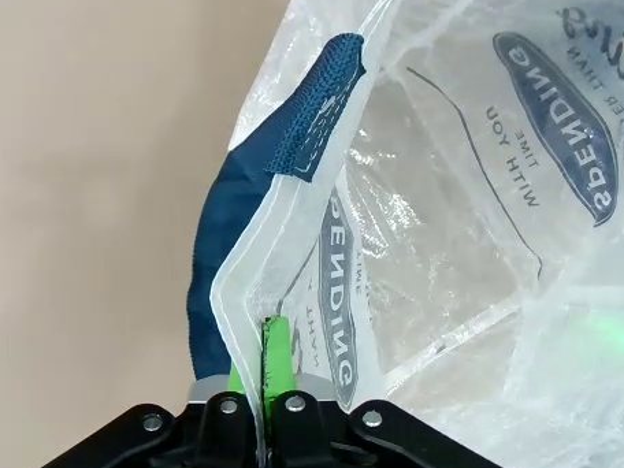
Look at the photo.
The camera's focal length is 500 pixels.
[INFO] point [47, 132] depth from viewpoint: 331 mm
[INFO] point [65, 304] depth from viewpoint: 350 mm
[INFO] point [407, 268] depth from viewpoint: 379 mm
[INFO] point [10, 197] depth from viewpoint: 328 mm
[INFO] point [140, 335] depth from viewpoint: 370 mm
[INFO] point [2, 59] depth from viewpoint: 312 mm
